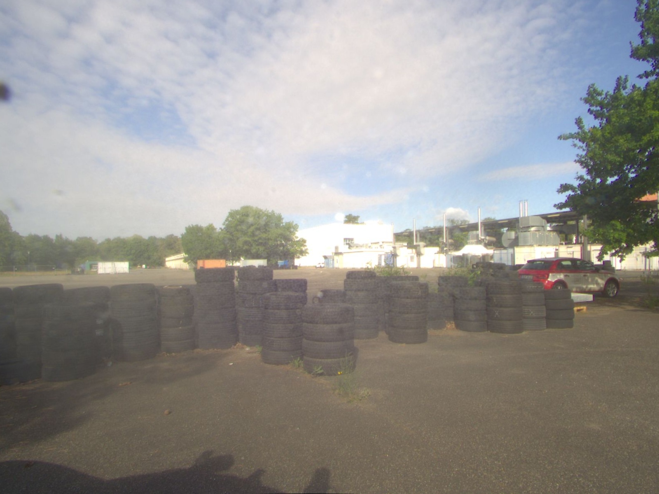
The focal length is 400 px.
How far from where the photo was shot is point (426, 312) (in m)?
7.10

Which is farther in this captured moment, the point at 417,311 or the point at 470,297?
the point at 470,297

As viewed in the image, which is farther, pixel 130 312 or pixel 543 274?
pixel 543 274

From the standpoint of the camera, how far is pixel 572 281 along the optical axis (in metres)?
14.6

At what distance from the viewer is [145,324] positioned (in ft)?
19.3

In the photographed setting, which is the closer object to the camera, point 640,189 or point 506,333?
point 506,333

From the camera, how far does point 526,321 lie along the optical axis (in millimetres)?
8588

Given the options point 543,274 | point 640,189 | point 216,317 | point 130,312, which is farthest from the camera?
point 543,274

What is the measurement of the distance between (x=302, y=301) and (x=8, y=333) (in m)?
4.09

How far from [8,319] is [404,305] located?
5.96 m

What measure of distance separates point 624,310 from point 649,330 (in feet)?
12.6

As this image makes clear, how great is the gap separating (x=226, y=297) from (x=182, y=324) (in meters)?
0.81

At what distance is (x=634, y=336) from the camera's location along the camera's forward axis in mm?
7973

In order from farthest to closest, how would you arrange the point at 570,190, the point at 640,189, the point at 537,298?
the point at 570,190 → the point at 640,189 → the point at 537,298

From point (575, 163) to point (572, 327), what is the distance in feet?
27.5

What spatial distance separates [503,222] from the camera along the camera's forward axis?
6456cm

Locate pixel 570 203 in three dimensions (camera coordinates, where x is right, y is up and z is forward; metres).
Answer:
(7.33, 1.28, 12.78)

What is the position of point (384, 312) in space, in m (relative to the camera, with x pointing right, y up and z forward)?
(1.10, -1.28, 8.29)

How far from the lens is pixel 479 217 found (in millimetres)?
63686

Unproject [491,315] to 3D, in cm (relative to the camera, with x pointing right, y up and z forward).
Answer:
(332, -136, 850)

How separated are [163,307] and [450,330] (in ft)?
19.0

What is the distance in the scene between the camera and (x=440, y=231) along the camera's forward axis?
7846 cm

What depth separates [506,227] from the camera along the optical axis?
2544 inches
